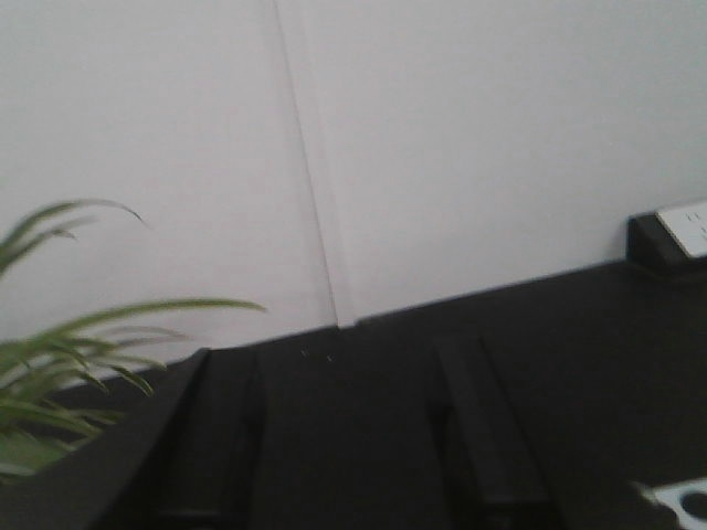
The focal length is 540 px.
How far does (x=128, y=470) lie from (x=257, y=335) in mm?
707

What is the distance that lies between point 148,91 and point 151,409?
610mm

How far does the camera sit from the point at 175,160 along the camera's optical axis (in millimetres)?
666

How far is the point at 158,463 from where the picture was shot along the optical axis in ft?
0.26

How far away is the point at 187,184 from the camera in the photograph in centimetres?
67.8

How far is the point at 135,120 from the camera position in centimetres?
64.3

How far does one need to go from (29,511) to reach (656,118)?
862 mm

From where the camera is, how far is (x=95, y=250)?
68.6 centimetres

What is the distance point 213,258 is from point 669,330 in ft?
1.85

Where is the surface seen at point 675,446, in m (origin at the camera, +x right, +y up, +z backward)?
(0.294, -0.182, -0.486)

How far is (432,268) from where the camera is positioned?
77.9cm

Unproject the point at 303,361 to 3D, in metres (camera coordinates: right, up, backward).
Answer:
(-0.050, -0.156, -0.704)

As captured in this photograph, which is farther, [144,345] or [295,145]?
[144,345]

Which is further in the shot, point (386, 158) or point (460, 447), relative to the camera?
point (386, 158)

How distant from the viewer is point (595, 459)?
1.615 feet

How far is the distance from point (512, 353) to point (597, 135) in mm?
332

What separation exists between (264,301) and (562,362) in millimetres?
384

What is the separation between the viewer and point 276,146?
26.82 inches

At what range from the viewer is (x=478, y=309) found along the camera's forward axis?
0.75m

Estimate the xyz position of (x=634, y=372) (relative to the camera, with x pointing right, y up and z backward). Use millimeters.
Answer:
(312, -141, -588)

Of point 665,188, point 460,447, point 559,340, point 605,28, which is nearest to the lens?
point 460,447

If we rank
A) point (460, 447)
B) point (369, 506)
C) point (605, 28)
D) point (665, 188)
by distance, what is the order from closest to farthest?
point (460, 447)
point (369, 506)
point (605, 28)
point (665, 188)

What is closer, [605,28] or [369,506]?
[369,506]
